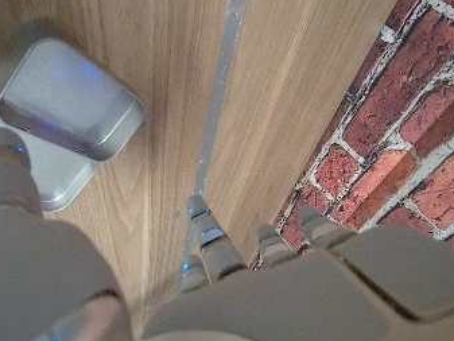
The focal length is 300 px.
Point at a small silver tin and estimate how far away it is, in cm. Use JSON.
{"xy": [59, 99], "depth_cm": 20.5}
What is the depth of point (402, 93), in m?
0.395
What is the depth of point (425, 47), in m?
0.360
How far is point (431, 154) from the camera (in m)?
0.386
